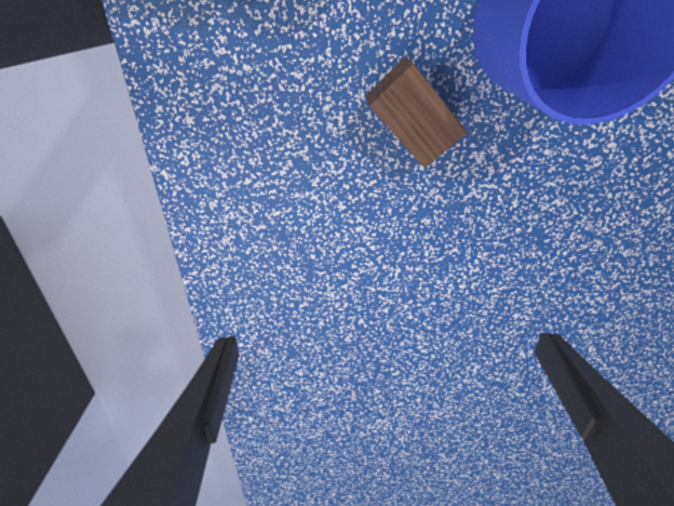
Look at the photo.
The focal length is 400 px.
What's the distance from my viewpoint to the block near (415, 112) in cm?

About 26.3 centimeters from the camera.

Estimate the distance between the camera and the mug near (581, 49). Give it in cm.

The mug near (581, 49) sits about 27.1 centimeters away.

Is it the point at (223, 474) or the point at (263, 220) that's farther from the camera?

The point at (223, 474), I'd say.

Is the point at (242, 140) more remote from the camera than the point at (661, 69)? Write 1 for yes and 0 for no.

1

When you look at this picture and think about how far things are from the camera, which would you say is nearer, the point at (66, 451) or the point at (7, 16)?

Pretty sure it's the point at (7, 16).

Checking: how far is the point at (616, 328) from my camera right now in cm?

Estimated at 41.6 centimeters.

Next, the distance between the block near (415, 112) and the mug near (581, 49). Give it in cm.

I get 12.3 centimeters.

